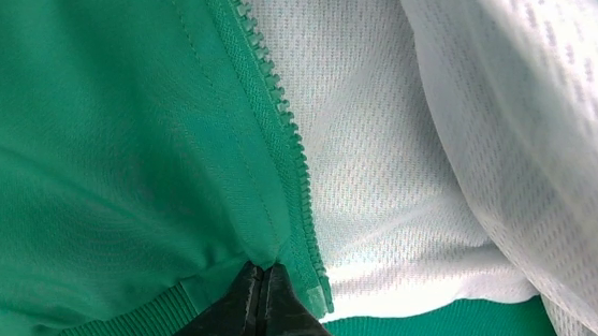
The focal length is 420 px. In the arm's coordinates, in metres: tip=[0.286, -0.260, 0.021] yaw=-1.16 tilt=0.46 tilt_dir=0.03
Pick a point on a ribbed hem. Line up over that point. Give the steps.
Ribbed hem: pixel (130, 316)
Going straight down, the gripper lands at: (266, 272)
Offset right in the picture ~ -0.048 m
Offset up in the picture ~ -0.013 m
Picture right, in the arm's axes = (cos(yaw), sin(yaw)) = (cos(-1.16), sin(-1.16)) = (0.399, -0.917)
Picture up, in the arm's axes = (-sin(yaw), cos(yaw)) = (0.917, 0.399)
Move = offset right * picture right + offset up * picture up = -0.048 * (0.399, -0.917) + (-0.013) * (0.917, 0.399) = (-0.031, 0.039) m
New position = tip + move = (0.286, -0.260) + (-0.031, 0.039) = (0.255, -0.221) m
Distance to move = sqrt((-0.031)**2 + 0.039**2) = 0.050 m
Already lined up (within 0.02 m)? 0.050 >= 0.02, so no
